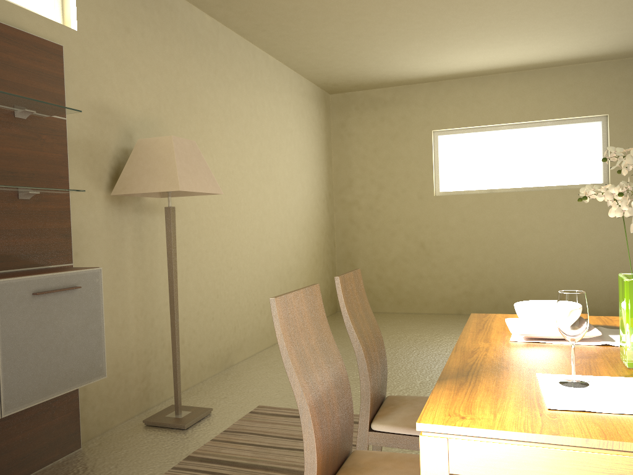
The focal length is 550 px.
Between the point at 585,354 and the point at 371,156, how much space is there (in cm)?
587

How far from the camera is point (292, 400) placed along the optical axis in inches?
150

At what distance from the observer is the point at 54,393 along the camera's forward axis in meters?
2.50

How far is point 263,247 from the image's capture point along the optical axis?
545cm

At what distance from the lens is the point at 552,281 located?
6.63 m

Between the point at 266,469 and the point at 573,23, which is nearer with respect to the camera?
the point at 266,469

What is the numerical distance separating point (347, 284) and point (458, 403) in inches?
36.5

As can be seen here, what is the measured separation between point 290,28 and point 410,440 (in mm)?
3999

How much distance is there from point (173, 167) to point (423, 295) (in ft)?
15.4

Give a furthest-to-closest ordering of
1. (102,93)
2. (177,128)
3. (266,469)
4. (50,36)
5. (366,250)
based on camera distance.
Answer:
(366,250)
(177,128)
(102,93)
(50,36)
(266,469)

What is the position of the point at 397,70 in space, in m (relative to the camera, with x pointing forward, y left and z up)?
(6.46, -0.95, 1.96)

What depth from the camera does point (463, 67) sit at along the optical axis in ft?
21.0

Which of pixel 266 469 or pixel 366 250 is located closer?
pixel 266 469

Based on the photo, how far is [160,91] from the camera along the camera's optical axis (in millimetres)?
3932

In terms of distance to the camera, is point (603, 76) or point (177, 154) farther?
point (603, 76)

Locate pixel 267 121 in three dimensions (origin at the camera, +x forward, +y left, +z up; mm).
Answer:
(5608, 503, 1186)

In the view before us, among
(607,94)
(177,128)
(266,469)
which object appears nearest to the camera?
(266,469)

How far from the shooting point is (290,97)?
621cm

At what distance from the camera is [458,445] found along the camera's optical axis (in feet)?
3.70

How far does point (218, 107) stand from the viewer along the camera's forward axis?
4695mm

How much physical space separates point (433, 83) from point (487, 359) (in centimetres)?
596

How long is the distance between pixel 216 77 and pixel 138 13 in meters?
1.03

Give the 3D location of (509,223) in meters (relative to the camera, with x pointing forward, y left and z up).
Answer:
(6.78, -2.39, 0.17)
